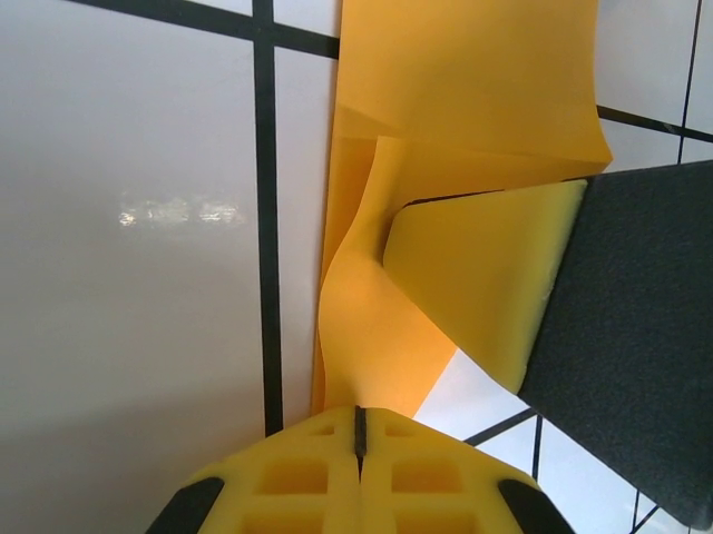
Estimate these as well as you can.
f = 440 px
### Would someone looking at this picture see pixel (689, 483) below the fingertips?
yep

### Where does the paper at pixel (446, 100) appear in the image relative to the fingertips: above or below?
above

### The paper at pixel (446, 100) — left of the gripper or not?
nope

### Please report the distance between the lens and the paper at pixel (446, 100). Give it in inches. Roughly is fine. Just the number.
4

